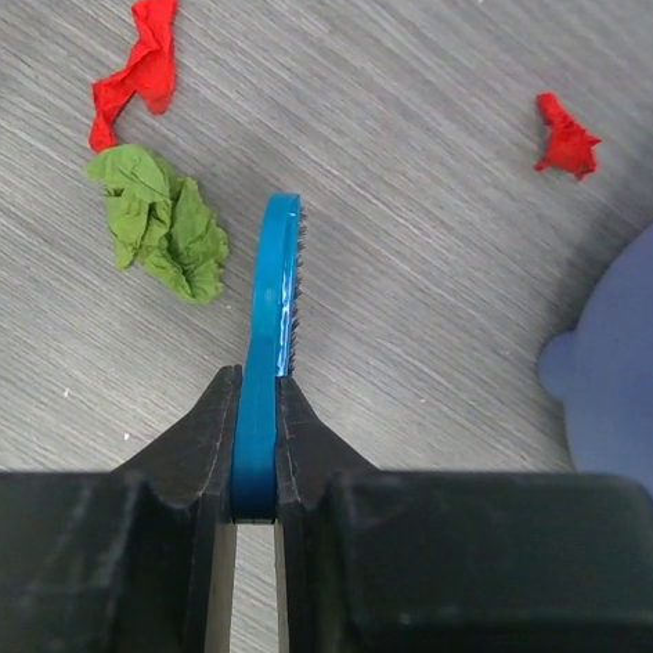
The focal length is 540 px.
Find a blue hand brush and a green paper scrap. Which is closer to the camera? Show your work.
Blue hand brush: pixel (269, 359), depth ≈ 13.4 cm
Green paper scrap: pixel (161, 223), depth ≈ 23.1 cm
Depths: 13.4 < 23.1
Closer: blue hand brush
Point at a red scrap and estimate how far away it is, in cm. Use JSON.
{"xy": [148, 72], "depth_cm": 23.5}
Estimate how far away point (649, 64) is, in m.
0.261
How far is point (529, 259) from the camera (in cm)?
26.6
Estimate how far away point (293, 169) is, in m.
0.251
